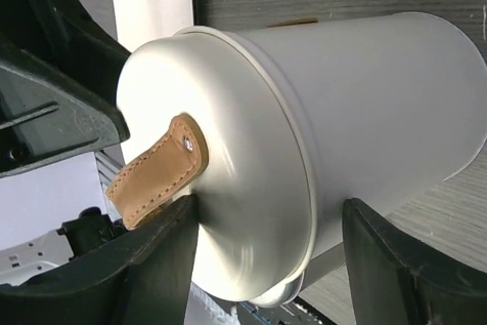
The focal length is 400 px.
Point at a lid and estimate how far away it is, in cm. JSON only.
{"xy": [256, 234], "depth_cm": 12.8}
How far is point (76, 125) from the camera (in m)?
0.189
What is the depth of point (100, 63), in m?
0.204
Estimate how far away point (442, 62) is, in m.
0.184
